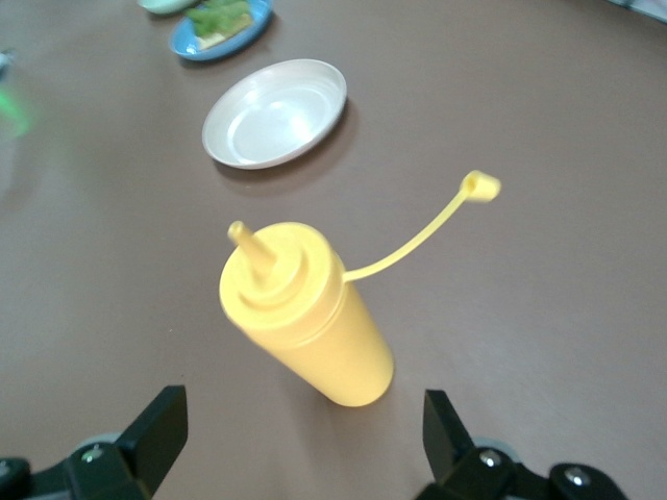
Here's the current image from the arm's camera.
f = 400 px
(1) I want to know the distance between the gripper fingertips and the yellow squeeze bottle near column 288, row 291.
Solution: Approximately 4.7 cm.
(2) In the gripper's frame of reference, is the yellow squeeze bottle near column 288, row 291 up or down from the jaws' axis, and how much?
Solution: Up 3.9 cm.
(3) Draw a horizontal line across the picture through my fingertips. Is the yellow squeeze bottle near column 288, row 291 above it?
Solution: Yes.
